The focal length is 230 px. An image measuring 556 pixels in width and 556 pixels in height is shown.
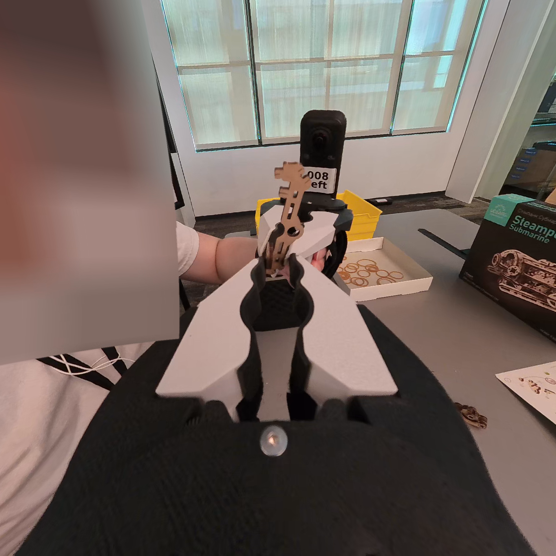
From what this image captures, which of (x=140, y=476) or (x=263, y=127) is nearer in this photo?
(x=140, y=476)

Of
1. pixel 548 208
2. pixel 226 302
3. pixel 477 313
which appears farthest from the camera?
pixel 477 313

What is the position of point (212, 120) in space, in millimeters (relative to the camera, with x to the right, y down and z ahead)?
(-672, -1623, 2401)

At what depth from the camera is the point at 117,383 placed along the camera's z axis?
6.6cm

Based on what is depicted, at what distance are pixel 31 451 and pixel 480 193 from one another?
401.3 centimetres

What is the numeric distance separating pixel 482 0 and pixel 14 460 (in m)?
4.032

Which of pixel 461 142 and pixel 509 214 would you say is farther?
pixel 461 142

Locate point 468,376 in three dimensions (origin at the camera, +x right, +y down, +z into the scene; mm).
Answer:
(260, 134, 317)

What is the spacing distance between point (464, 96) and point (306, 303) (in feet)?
12.387

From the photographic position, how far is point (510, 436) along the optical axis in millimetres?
259

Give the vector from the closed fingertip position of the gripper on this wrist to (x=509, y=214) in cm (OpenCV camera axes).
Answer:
(37.6, -8.9, 22.4)

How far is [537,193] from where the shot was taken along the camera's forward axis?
8.753ft

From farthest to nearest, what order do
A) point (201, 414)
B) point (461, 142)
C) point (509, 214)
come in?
point (461, 142) → point (509, 214) → point (201, 414)

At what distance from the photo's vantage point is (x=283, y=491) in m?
0.043

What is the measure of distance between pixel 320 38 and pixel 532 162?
8.831 ft

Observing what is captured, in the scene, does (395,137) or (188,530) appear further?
(395,137)

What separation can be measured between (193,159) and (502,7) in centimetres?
328.9

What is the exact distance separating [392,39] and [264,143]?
1544mm

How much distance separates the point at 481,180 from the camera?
2832 millimetres

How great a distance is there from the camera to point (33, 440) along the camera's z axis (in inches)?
7.89

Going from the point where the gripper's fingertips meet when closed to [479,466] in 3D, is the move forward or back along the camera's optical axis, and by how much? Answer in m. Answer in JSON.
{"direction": "back", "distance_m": 0.104}

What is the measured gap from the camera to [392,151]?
108.54 inches

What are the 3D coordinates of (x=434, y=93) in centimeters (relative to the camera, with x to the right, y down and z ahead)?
(171.8, -202.9, 256.0)

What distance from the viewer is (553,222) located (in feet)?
1.070

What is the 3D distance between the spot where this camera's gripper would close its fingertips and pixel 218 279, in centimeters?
37.3

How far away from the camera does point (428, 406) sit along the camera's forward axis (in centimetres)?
6.0

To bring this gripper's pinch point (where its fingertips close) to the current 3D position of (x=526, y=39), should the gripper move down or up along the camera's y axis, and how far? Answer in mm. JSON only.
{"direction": "up", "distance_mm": 2130}
